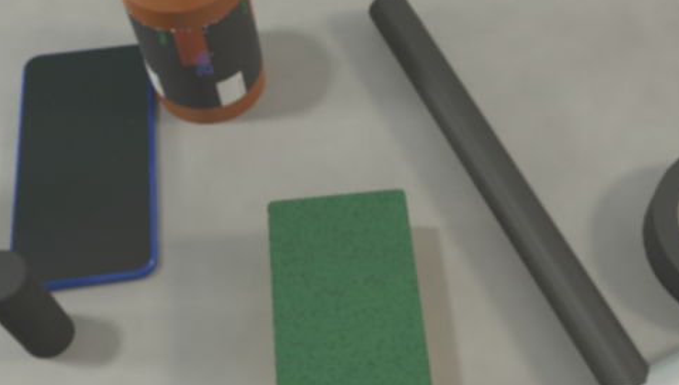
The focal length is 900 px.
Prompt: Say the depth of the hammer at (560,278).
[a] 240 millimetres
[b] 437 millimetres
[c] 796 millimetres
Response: b

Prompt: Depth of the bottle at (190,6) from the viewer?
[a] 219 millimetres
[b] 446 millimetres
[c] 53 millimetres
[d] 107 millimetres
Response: b

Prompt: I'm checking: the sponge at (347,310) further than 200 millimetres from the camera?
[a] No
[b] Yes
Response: b

